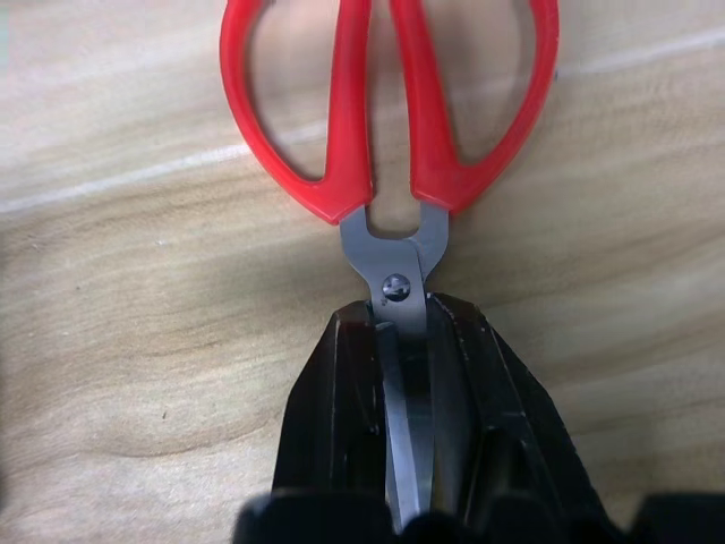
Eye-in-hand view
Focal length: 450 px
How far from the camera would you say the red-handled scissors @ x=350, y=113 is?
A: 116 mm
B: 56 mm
A
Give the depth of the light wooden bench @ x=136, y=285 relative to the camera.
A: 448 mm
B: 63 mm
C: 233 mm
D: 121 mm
D
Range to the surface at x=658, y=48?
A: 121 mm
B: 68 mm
A
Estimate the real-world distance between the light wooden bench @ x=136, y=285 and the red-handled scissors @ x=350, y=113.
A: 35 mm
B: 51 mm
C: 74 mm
C
